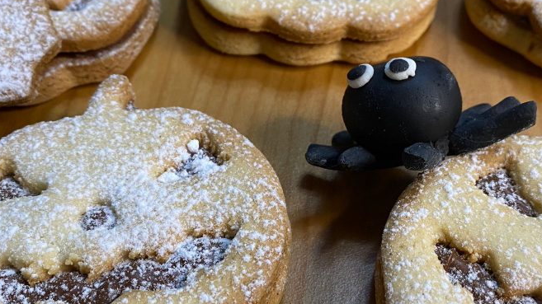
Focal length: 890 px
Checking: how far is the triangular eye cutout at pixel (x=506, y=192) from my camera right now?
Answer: ~18.7 cm
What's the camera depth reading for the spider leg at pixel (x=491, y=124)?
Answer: ~18.2 cm
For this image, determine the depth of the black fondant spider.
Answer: ~17.9 cm
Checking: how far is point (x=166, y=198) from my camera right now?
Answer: ~18.1 cm
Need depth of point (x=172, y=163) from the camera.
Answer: ~19.0 cm
